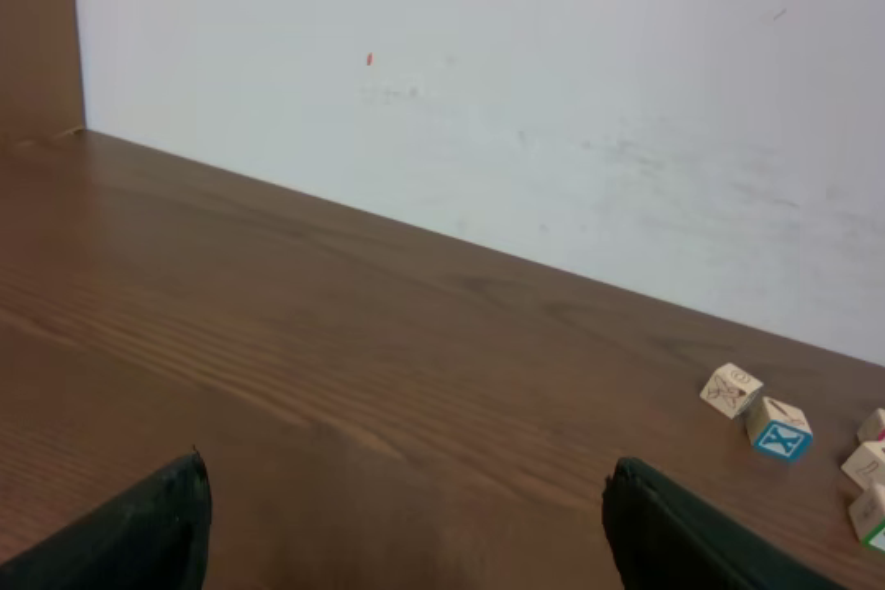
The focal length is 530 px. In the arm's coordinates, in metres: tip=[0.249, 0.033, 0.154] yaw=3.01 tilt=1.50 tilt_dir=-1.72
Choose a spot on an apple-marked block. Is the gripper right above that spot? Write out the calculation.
Apple-marked block: at (731, 387)
Where the gripper would land: below the picture
Offset right in the picture: about 0.300 m
Offset up in the picture: about 0.268 m
Picture right, in the arm's axes = (cos(yaw), sin(yaw)) = (cos(3.01), sin(3.01)) = (-0.991, 0.131)
Picture up, in the arm's axes = (-sin(yaw), cos(yaw)) = (-0.131, -0.991)
Move = offset right * picture right + offset up * picture up = 0.300 * (-0.991, 0.131) + 0.268 * (-0.131, -0.991) = (-0.332, -0.226) m
Goal = tip + move = (0.249, 0.033) + (-0.332, -0.226) = (-0.083, -0.193) m
Length of the move = sqrt((-0.332)^2 + (-0.226)^2) = 0.402 m
Lined up (within 0.02 m)? 0.402 >= 0.02, so no
